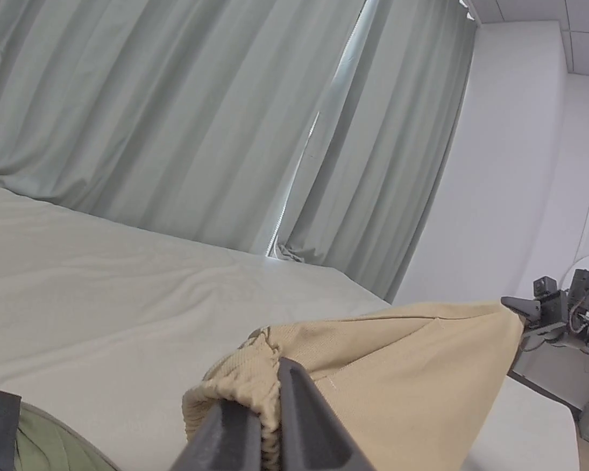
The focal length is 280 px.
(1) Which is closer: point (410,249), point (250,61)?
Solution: point (250,61)
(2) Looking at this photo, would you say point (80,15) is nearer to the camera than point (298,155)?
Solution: yes
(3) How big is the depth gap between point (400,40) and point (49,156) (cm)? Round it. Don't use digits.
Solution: seventy-three centimetres
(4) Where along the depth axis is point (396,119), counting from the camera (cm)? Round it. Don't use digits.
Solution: one hundred sixty-six centimetres
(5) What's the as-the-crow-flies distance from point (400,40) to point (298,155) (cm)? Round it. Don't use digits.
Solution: one hundred four centimetres
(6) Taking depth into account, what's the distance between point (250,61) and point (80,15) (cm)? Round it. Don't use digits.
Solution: sixty-eight centimetres
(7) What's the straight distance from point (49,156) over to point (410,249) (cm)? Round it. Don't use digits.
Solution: two hundred thirty-nine centimetres
